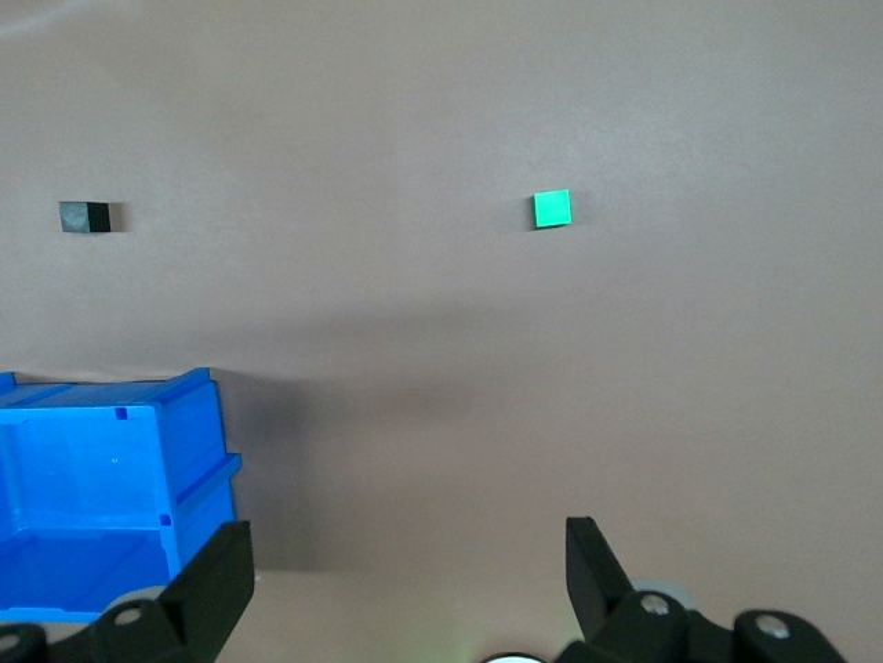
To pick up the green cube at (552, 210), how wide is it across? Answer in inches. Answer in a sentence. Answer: To fit around the green cube at (552, 210), the fingers should spread 1.5 in.
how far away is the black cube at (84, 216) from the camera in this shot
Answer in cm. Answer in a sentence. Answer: From the viewpoint of this photo, the black cube at (84, 216) is 61.7 cm away.
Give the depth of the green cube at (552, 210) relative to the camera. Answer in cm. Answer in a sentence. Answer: The green cube at (552, 210) is at a depth of 56.5 cm.
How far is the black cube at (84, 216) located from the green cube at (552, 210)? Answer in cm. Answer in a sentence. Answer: The straight-line distance between the black cube at (84, 216) and the green cube at (552, 210) is 53.6 cm.
